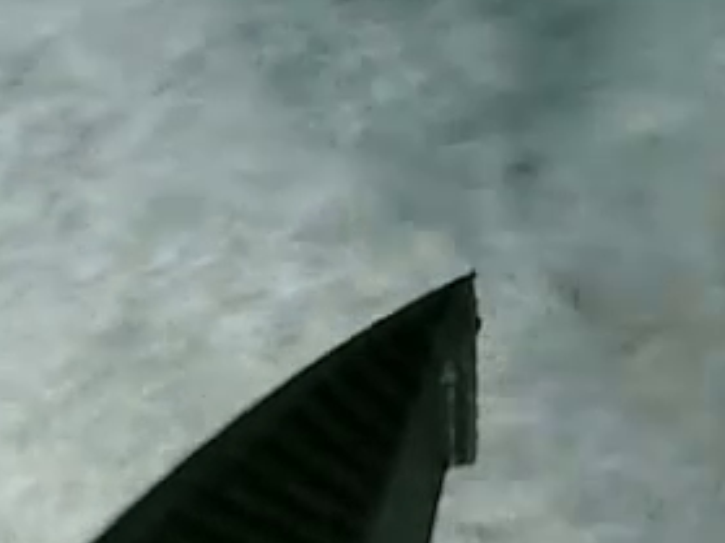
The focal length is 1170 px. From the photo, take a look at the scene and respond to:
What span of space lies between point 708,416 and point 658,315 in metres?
0.013

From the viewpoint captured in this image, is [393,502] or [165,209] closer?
[393,502]

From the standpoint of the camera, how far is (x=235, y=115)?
12.4cm

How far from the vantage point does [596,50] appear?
0.375 ft

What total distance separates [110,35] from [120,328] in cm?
3.3

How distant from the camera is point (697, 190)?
0.387 feet

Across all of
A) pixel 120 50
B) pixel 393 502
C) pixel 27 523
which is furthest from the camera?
pixel 27 523

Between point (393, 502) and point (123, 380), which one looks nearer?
point (393, 502)

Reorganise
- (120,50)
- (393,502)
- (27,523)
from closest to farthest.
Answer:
(393,502), (120,50), (27,523)

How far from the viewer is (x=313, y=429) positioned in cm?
10.6

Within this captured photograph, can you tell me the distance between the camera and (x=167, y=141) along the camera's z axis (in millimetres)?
127

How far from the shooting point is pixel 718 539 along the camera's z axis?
13.3 centimetres

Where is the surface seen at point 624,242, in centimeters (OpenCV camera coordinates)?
(2.7, -0.3, 12.2)

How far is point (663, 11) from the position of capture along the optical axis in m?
0.111

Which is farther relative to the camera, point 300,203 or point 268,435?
point 300,203

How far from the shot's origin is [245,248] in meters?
0.130

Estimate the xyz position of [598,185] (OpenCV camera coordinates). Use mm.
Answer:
(24, -9, 120)

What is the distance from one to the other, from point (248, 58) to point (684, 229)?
4.8 centimetres

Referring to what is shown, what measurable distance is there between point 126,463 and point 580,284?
0.184 feet

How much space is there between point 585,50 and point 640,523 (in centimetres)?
5.5

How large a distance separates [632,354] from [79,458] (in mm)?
64

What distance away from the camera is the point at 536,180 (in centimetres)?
12.1

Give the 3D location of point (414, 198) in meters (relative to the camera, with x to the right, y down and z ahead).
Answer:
(0.005, -0.008, 0.124)
